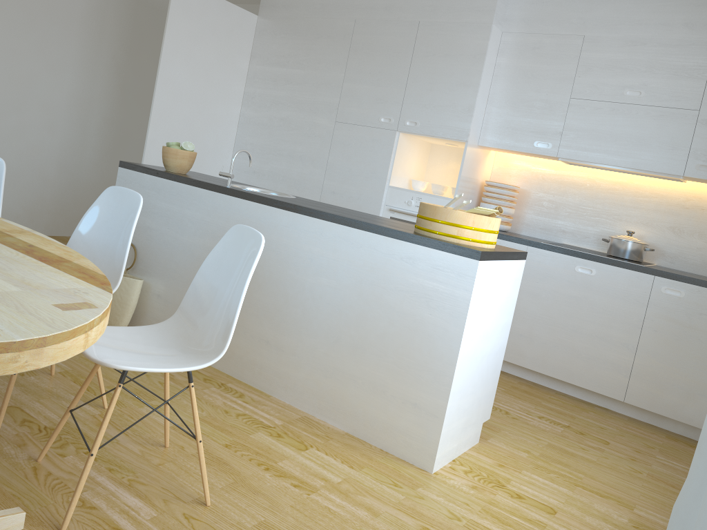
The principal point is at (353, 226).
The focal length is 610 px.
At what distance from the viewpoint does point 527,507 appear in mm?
2412

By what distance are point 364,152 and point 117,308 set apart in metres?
2.29

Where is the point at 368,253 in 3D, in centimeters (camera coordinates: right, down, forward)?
(7, 12, 275)

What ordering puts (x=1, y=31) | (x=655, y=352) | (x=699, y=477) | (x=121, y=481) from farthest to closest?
(x=1, y=31), (x=655, y=352), (x=121, y=481), (x=699, y=477)

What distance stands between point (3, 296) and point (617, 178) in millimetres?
4100

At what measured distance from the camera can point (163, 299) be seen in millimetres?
3487

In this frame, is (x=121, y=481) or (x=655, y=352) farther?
(x=655, y=352)

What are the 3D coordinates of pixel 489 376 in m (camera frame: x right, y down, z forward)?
(0.64, 0.71, 2.88)

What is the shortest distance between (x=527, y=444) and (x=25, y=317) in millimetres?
2533

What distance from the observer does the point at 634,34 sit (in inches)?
159

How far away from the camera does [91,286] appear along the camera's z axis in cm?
160

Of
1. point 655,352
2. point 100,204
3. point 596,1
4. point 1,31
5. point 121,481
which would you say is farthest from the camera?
point 1,31

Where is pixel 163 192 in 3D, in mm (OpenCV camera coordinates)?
(-1097, -198, 3523)

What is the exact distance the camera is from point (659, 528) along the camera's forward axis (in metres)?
2.46

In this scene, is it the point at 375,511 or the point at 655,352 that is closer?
the point at 375,511

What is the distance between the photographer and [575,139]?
4213mm

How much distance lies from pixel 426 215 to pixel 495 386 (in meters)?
0.95

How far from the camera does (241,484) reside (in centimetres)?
216

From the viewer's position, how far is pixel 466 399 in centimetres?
268

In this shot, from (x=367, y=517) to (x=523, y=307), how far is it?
2.37 meters

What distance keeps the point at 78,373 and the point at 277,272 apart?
1.02m

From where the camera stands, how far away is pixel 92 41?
5.79m

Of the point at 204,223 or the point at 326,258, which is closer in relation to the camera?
the point at 326,258
